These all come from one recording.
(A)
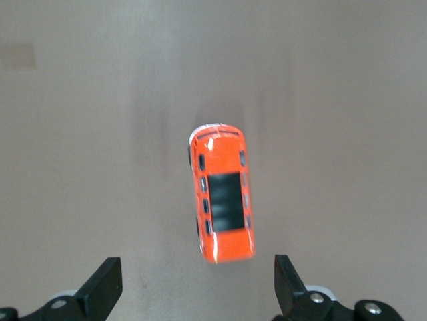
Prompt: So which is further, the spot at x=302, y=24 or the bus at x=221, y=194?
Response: The spot at x=302, y=24.

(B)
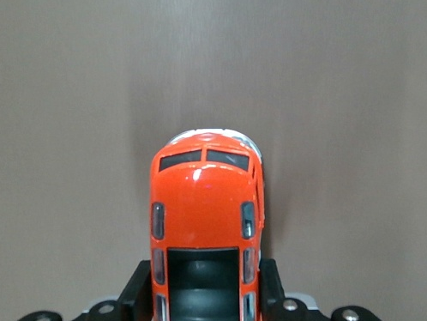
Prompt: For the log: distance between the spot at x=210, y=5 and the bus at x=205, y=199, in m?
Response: 0.10 m.

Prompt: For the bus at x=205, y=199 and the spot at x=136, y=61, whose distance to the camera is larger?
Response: The spot at x=136, y=61.

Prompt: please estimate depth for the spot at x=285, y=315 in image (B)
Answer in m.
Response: 0.11 m.

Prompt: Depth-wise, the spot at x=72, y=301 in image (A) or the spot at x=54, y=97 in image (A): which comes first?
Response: The spot at x=72, y=301 in image (A).

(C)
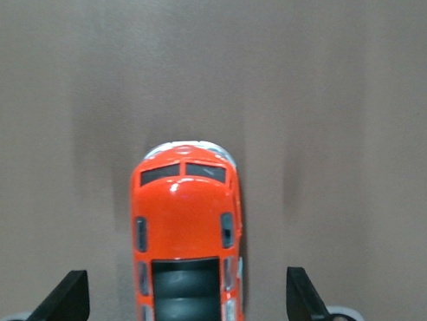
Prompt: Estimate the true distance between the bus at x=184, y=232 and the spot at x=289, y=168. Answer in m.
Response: 0.08 m.

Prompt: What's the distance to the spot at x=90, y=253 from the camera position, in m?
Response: 0.19 m.

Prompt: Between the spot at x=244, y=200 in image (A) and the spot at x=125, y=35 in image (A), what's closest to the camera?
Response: The spot at x=244, y=200 in image (A).

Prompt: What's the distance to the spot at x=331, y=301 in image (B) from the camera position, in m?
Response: 0.18 m.

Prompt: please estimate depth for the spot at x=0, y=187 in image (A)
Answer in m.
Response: 0.24 m.

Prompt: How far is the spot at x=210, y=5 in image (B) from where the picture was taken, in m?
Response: 0.17 m.

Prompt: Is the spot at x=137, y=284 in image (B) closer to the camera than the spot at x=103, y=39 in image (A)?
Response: Yes.

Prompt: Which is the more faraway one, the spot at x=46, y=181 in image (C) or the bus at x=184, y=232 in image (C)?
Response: The spot at x=46, y=181 in image (C).

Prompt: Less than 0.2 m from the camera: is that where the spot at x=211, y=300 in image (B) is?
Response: Yes.

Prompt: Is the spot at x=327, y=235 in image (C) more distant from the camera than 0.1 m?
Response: Yes.

